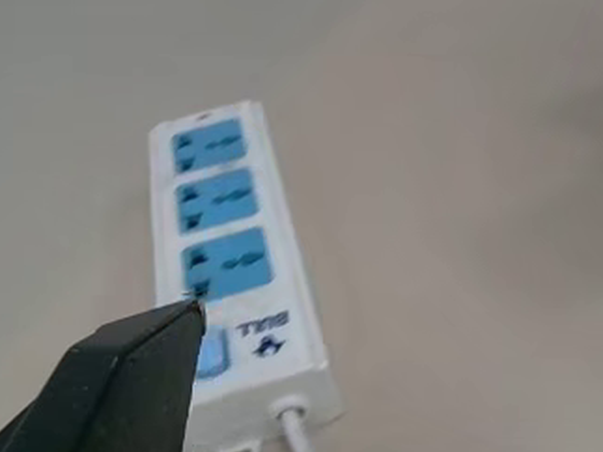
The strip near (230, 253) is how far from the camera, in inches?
approximately 11.6 in
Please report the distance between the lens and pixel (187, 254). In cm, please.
approximately 30.1 cm
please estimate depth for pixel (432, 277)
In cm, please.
approximately 30.6 cm
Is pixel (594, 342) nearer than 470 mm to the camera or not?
yep
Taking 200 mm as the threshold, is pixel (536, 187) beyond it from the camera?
yep
